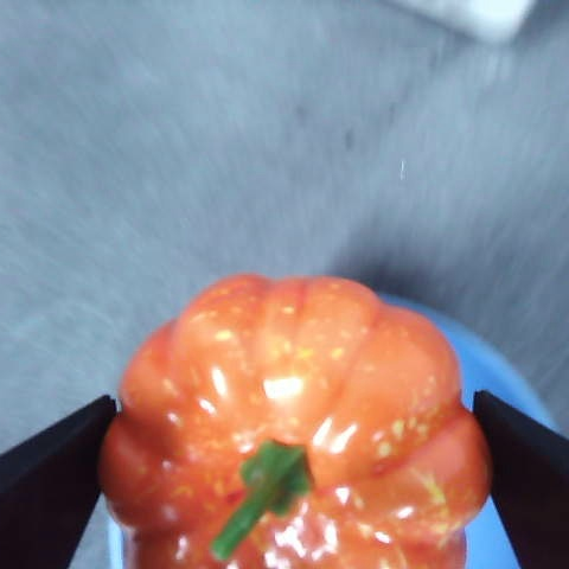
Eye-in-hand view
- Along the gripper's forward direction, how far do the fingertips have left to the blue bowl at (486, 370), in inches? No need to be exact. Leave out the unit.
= 2
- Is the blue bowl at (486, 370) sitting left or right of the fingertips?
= right
